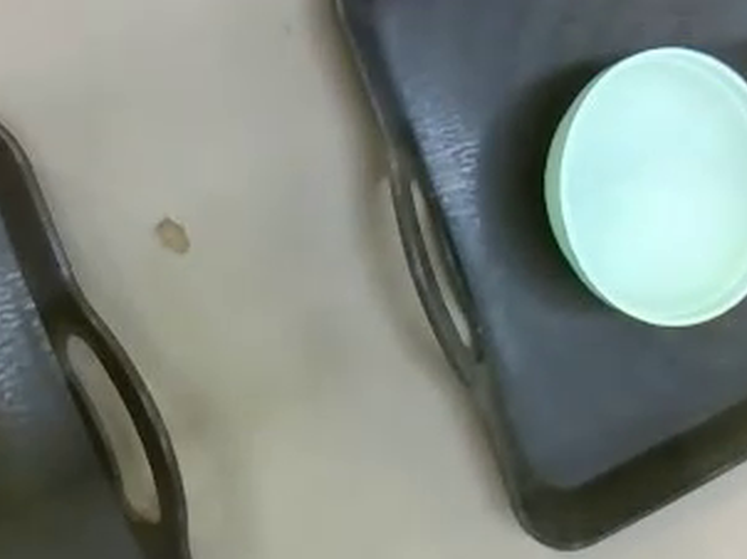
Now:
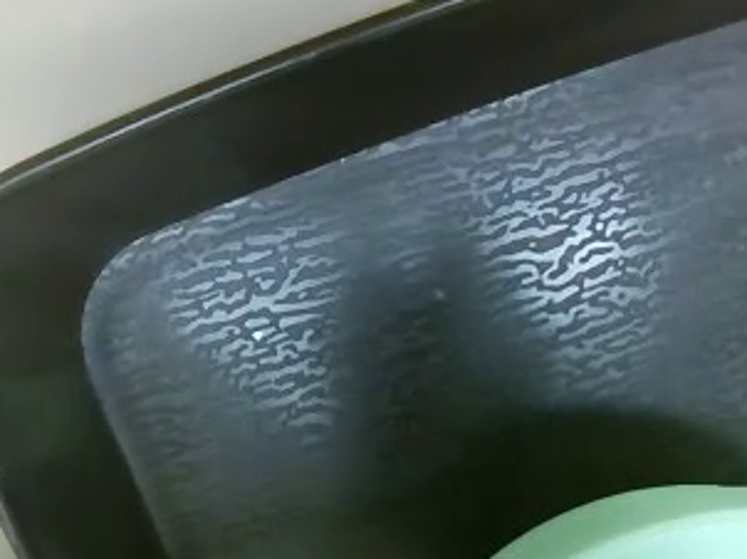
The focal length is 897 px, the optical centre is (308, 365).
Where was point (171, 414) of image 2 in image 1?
[394, 60]
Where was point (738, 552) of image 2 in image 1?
[623, 104]
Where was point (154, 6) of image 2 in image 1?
out of view
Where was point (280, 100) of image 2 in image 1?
out of view
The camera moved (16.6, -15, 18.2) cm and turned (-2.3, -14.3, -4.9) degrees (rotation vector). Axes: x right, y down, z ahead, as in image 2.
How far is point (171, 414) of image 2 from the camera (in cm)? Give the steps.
Same point in image 1: (394, 60)
Lens distortion: too large to triangulate
Depth ≈ 16.6 cm
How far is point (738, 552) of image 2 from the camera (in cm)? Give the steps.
Same point in image 1: (623, 104)
Lens distortion: too large to triangulate
Depth ≈ 14.5 cm
